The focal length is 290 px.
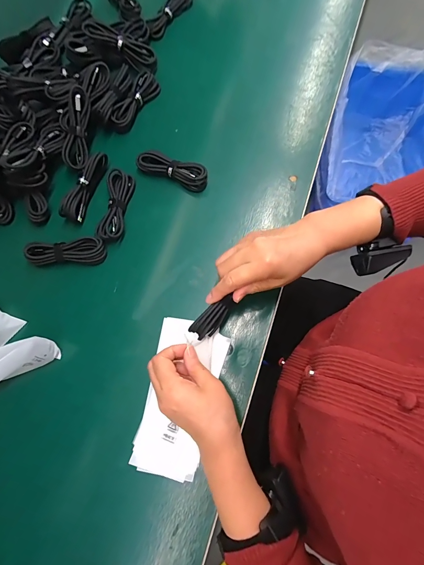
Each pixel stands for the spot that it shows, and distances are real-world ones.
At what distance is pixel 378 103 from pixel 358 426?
159.1 cm

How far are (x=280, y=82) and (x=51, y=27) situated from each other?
39.6 cm

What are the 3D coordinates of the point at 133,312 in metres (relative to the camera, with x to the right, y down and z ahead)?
(-0.107, 0.042, 0.399)

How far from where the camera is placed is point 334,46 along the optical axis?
52.8 cm

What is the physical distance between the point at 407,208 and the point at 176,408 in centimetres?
33.1

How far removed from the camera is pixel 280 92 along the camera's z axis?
0.513 metres

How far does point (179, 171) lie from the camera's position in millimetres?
444

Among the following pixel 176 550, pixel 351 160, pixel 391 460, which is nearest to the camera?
pixel 391 460

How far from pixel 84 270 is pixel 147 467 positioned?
0.885 feet

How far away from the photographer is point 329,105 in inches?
19.46

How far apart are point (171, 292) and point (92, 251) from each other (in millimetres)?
124

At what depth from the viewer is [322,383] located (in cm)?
24.2

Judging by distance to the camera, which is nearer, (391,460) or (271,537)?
(391,460)

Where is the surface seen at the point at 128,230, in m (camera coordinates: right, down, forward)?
(-0.120, -0.072, 0.431)

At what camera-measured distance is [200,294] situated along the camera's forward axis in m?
0.401

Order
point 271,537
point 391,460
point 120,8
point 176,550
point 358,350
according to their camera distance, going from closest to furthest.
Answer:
point 391,460 < point 358,350 < point 271,537 < point 176,550 < point 120,8

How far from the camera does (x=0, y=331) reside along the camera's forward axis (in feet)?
1.245

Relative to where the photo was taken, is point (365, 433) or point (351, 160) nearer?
point (365, 433)

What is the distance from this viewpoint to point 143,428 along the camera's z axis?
348 mm

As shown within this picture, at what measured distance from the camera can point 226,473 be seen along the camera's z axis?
271mm

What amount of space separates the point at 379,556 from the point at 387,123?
170.2 centimetres

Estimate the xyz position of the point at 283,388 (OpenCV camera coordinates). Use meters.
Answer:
(0.091, 0.137, 0.364)

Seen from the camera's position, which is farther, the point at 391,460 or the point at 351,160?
the point at 351,160
